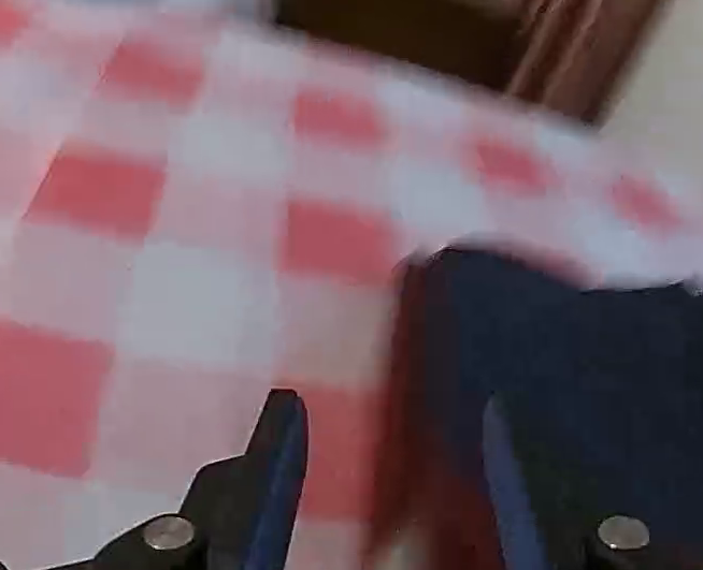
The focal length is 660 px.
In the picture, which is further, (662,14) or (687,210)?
(662,14)

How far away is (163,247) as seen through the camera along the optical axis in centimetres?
25.2

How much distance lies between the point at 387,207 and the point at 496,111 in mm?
166

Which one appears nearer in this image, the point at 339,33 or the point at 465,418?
the point at 465,418

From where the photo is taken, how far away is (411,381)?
0.691ft

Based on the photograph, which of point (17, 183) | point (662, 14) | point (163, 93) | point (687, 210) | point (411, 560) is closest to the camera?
point (411, 560)

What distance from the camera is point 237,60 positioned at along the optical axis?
37.0 centimetres

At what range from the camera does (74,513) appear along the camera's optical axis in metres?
0.17

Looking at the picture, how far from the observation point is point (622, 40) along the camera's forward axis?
4.112ft

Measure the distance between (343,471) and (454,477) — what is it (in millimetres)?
51

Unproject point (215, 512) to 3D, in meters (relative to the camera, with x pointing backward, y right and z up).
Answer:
(-0.087, -0.019, -0.032)

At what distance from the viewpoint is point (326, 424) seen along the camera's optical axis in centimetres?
22.0

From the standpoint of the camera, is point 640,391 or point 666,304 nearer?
point 640,391

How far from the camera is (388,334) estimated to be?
25.2 cm

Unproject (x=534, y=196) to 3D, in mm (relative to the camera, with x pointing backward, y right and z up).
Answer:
(-368, 105, 50)

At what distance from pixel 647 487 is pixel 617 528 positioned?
123 millimetres

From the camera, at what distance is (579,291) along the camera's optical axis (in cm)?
25.7

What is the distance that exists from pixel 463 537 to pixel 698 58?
3.879 ft

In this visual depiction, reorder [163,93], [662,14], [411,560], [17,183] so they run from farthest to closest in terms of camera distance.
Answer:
[662,14], [163,93], [17,183], [411,560]

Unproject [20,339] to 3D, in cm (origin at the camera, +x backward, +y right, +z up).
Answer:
(-20.2, -11.1, -2.0)

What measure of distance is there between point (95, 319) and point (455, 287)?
128 millimetres

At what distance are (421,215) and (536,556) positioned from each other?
9.91 inches

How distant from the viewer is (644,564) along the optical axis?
2.73 inches
